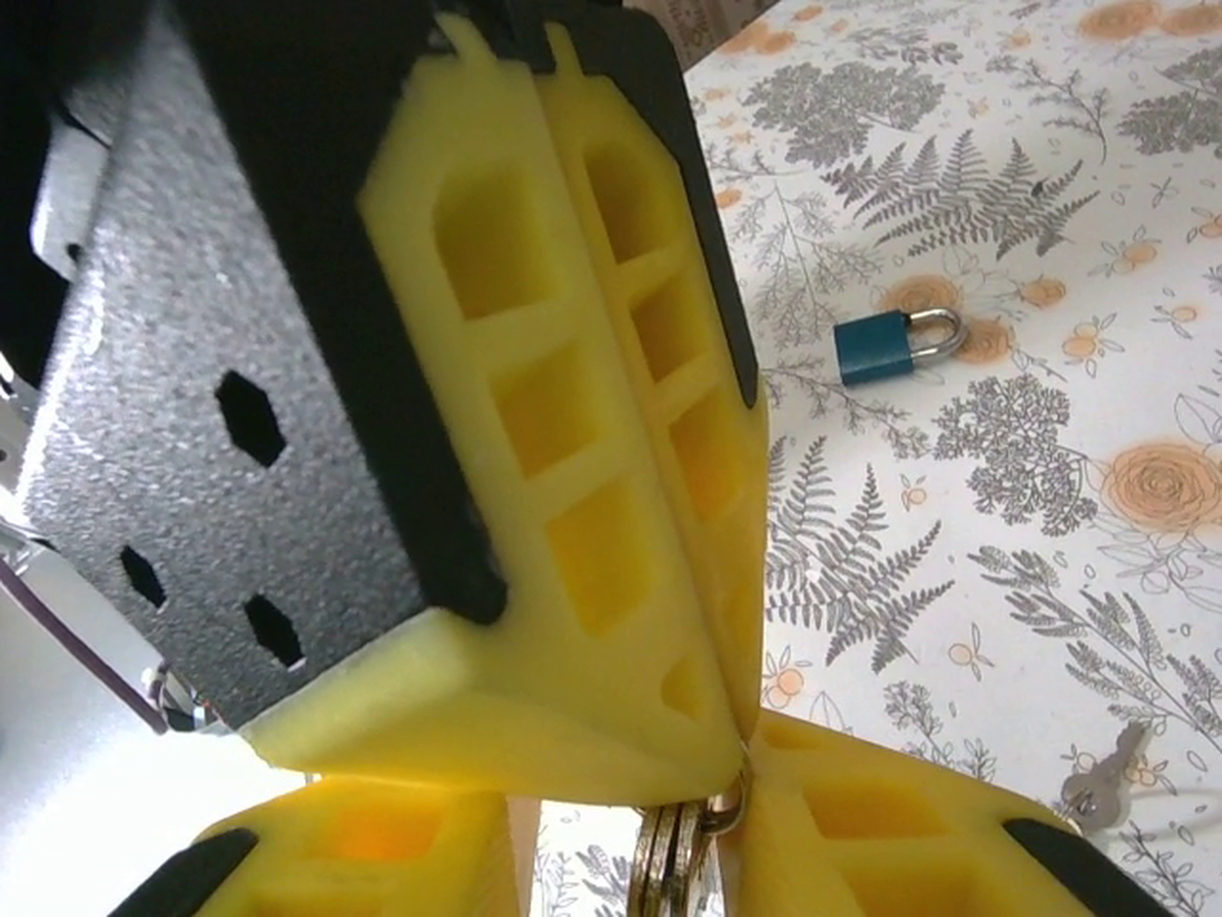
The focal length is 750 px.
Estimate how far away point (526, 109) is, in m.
0.05
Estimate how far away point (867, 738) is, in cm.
28.4
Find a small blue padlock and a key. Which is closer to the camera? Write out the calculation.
Small blue padlock: pixel (875, 352), depth ≈ 36.7 cm
Key: pixel (1093, 793), depth ≈ 24.4 cm
Compare the depths: 24.4 < 36.7
Answer: key
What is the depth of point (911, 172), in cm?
44.7
